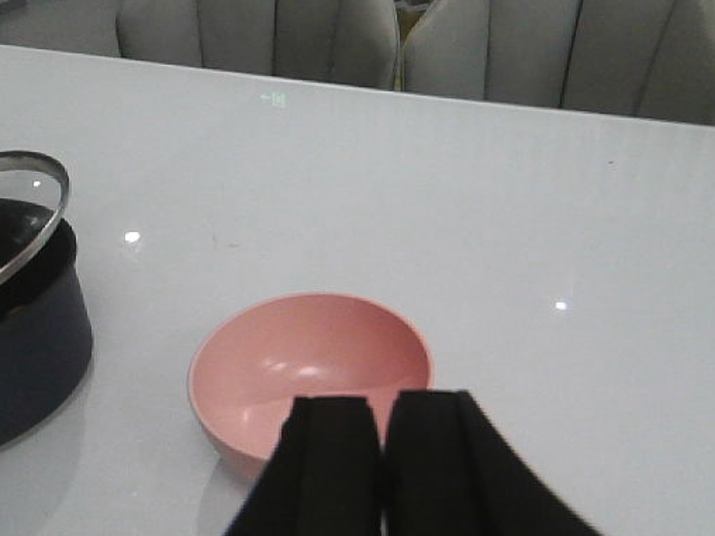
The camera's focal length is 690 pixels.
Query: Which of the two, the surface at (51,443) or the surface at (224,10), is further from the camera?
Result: surface at (224,10)
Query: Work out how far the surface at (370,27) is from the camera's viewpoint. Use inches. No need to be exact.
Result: 42
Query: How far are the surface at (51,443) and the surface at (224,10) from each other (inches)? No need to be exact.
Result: 37
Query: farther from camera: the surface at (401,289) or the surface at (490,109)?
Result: surface at (490,109)
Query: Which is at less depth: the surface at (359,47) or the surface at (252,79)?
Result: surface at (252,79)
